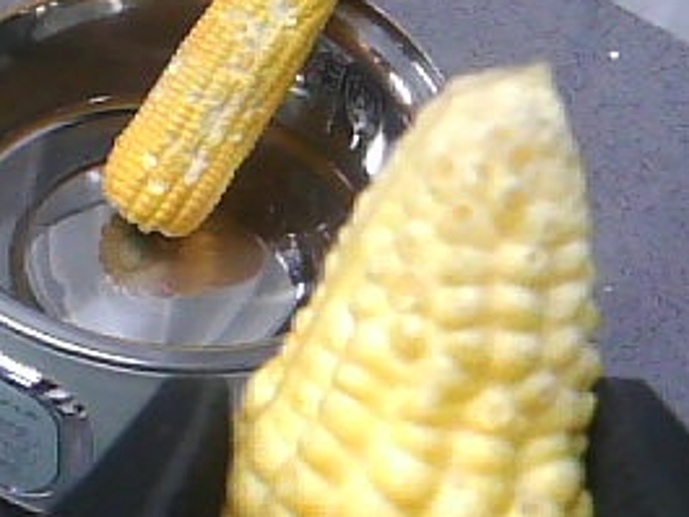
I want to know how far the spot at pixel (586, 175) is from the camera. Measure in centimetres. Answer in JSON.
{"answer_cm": 72.9}
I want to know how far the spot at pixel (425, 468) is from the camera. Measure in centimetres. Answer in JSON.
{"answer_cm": 10.6}
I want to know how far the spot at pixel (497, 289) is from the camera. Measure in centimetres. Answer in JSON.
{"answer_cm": 10.6}
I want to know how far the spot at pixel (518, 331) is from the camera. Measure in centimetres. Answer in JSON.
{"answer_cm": 10.7}
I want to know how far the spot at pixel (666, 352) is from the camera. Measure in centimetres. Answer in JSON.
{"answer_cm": 65.8}
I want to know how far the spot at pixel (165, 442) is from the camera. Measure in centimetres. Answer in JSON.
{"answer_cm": 10.1}
